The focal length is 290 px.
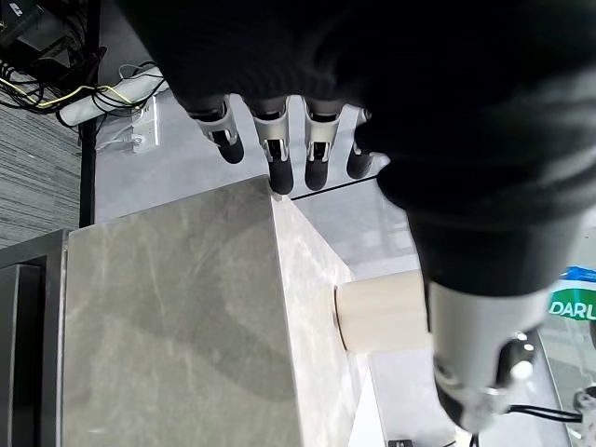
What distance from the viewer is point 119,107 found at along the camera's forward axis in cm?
77.3

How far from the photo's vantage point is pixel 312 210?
644 millimetres

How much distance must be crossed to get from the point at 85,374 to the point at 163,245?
8.0 cm

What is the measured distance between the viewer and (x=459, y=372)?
2.98 inches

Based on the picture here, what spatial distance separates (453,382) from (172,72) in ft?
0.334

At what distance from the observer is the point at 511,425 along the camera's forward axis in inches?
19.31

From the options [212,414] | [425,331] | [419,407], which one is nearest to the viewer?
[212,414]

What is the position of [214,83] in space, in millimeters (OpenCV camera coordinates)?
(-19, -33, 62)

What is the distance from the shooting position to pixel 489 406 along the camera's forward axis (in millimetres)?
81

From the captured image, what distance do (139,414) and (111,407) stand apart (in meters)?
0.017

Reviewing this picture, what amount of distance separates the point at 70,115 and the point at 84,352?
87.1cm

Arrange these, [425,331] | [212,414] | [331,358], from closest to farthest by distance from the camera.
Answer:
1. [212,414]
2. [331,358]
3. [425,331]

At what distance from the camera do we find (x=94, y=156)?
80.6 centimetres

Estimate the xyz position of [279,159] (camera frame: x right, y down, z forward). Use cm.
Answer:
(-1.1, -3.8, 13.7)

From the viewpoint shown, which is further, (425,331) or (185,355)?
(425,331)

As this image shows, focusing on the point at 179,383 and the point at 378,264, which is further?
the point at 378,264

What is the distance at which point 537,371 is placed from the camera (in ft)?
1.633

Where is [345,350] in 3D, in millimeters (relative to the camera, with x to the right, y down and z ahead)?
(43, 110, 292)

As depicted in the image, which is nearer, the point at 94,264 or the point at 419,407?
the point at 94,264

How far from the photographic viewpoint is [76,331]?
0.164 metres

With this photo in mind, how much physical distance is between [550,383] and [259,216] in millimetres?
611

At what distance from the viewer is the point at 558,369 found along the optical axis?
19.24 inches

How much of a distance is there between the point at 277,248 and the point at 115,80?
36.62 inches
